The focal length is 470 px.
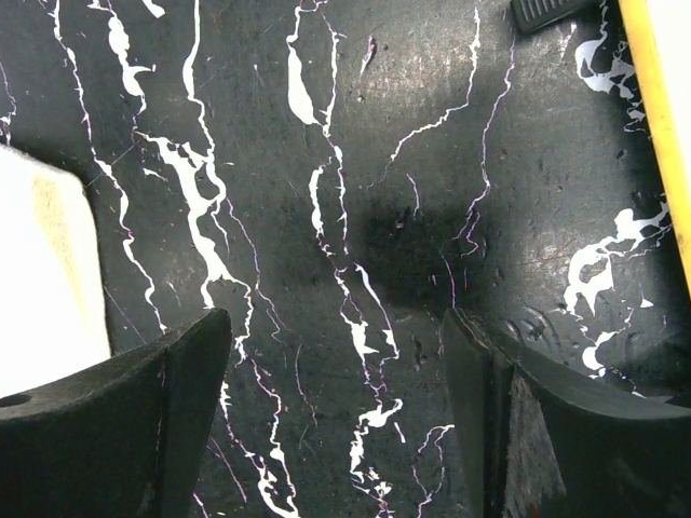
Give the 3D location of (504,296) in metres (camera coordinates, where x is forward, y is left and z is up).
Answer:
(0.177, -0.061, -0.014)

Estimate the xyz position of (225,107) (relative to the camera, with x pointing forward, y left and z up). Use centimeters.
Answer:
(18.1, 4.6, 5.8)

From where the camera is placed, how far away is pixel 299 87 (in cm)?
17.2

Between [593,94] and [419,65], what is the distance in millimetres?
58

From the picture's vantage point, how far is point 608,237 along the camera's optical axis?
161 millimetres

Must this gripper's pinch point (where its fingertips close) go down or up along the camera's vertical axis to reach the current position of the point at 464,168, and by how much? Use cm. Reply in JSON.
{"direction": "up", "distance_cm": 5.1}

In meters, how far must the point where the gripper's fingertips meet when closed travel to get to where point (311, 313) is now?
0.05

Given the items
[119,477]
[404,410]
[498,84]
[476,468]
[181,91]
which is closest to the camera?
[119,477]

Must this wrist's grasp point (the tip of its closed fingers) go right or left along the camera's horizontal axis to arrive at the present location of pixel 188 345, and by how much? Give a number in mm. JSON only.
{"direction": "left", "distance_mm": 35}

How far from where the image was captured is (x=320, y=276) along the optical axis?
19.3 centimetres

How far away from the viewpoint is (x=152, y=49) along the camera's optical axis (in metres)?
0.18

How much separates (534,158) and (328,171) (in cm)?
7.4

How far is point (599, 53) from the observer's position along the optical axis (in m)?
0.14

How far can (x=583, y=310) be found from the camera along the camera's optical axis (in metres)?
0.17

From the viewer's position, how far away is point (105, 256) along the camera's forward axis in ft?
0.71

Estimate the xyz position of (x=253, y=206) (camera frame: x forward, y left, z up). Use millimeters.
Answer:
(191, 37, 21)

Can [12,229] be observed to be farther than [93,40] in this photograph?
Yes

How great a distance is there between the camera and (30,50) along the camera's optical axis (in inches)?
7.59

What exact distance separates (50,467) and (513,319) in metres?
0.16

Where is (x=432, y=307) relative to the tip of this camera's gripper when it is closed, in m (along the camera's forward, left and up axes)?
(0.036, -0.038, 0.000)

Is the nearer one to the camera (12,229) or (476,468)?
(476,468)

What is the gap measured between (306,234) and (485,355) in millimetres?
102

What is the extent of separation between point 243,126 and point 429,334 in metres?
0.11

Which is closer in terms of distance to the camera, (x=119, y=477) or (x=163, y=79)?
(x=119, y=477)

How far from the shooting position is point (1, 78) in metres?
0.20

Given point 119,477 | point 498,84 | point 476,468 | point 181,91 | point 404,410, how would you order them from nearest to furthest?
1. point 119,477
2. point 476,468
3. point 498,84
4. point 181,91
5. point 404,410

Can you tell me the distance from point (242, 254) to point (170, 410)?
0.10 m
